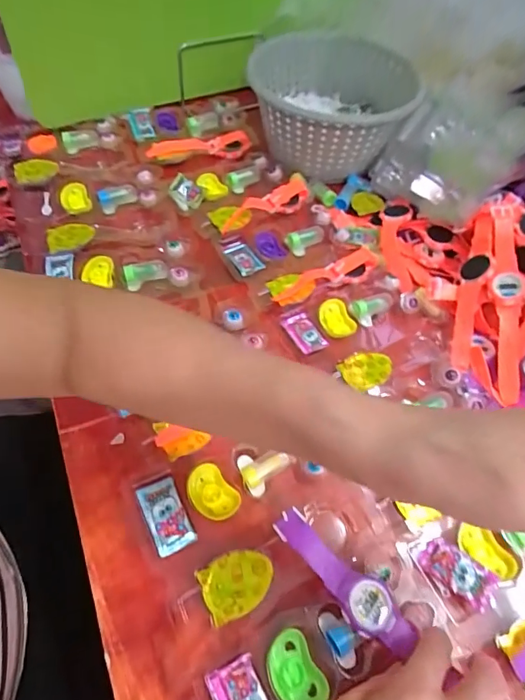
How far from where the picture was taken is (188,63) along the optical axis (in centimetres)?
72.4

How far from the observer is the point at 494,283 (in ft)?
1.520

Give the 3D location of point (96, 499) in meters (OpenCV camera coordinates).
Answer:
(-0.135, 0.122, 0.355)

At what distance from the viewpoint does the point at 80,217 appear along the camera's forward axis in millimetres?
524

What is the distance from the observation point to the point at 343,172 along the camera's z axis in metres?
0.607

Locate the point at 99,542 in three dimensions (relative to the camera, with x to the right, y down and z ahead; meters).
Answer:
(-0.126, 0.149, 0.335)

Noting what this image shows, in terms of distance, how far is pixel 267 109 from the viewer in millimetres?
573

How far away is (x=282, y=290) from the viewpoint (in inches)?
18.91

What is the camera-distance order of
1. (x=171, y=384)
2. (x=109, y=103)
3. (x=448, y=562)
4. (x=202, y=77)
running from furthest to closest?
1. (x=202, y=77)
2. (x=109, y=103)
3. (x=448, y=562)
4. (x=171, y=384)

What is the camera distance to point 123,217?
0.544m

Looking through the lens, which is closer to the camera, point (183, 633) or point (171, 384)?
point (171, 384)

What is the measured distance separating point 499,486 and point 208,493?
24.2 cm

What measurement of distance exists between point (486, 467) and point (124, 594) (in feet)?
0.909

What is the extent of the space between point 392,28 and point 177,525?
79.3 centimetres

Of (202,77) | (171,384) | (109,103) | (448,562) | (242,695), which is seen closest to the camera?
(171,384)

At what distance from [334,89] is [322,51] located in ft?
0.181

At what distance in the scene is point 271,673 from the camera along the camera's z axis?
29.2cm

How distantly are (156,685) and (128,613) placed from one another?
1.91 inches

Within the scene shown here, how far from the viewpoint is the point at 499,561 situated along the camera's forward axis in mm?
345

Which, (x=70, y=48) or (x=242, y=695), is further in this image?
(x=70, y=48)

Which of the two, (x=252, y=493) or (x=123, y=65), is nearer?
(x=252, y=493)

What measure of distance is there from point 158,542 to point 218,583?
0.177 ft

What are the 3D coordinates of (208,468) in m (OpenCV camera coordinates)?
(-0.045, 0.098, 0.361)
